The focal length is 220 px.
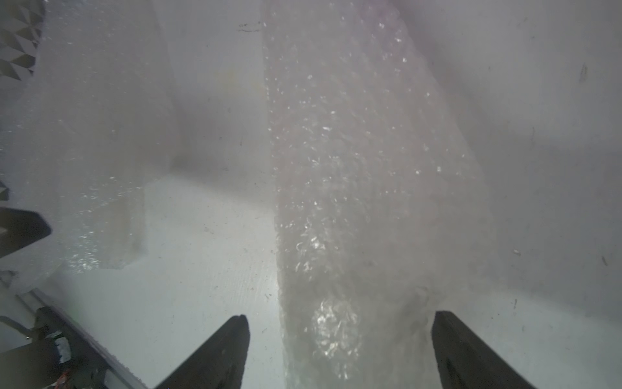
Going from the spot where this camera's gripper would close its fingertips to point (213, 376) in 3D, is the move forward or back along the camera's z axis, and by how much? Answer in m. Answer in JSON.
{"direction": "back", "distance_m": 0.025}

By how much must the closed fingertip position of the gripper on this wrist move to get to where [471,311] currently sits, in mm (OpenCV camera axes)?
(98, 17, 47)

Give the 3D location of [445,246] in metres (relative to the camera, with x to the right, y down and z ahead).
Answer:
(0.085, 0.029, 0.147)

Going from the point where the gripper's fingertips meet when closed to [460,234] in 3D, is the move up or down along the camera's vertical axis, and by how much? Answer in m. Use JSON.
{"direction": "up", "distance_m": 0.030}

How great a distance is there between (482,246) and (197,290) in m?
0.26

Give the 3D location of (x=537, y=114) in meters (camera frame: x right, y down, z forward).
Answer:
(0.134, -0.050, 0.134)

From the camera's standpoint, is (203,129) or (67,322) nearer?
(203,129)

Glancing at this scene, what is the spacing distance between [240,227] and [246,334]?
0.429 ft

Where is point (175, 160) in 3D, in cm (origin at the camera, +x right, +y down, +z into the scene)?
(-16.7, -4.3, 25.0)

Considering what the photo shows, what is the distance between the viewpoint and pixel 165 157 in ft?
0.84

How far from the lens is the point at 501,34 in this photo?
14.2 cm

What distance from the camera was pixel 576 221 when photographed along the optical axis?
0.12 m

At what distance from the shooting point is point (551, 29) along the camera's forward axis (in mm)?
133

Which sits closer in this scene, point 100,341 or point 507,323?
point 507,323

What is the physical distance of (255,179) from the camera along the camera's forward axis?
0.21m

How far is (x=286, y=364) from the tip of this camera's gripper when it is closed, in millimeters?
128

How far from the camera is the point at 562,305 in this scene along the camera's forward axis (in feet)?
0.41

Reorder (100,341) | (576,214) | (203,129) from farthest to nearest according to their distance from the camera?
(100,341) → (203,129) → (576,214)

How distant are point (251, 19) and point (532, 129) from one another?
0.25 meters

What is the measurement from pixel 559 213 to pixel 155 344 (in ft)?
1.28

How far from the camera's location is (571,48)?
0.424ft

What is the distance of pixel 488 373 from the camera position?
0.06m

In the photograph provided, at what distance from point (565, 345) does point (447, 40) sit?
193mm

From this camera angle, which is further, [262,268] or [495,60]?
[262,268]

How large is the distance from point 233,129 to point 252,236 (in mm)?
103

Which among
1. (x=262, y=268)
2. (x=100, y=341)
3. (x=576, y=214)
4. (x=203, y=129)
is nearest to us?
(x=576, y=214)

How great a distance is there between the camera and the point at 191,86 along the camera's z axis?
0.801 feet
